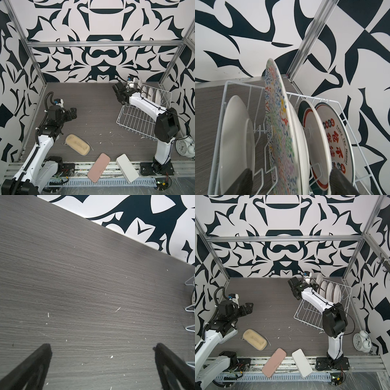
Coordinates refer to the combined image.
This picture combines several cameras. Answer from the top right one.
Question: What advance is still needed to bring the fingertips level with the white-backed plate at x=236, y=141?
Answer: 64 millimeters

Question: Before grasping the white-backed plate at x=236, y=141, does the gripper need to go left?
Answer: Yes

